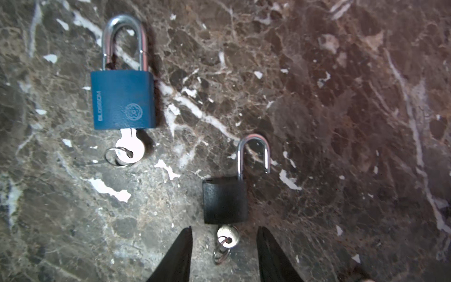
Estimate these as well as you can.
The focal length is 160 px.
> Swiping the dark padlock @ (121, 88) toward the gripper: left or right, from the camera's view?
right
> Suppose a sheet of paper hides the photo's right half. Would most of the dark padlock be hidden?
no
